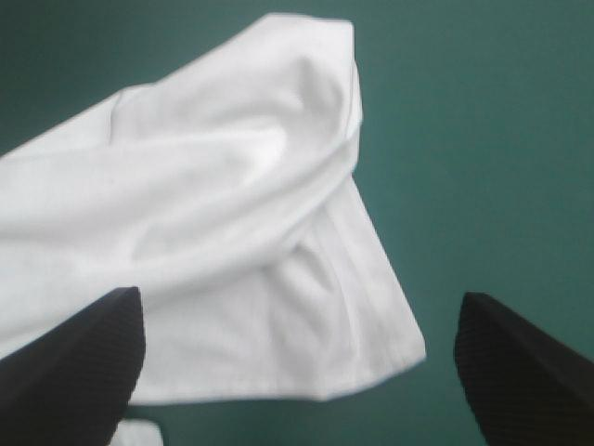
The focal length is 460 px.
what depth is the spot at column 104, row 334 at 9.9 cm
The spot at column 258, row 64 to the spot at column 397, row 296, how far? 17.0 cm
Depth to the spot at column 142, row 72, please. 28.8 cm
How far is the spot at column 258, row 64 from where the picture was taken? 29.4 cm
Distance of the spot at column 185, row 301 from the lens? 26.9 cm
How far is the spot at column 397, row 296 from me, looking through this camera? 28.2 cm
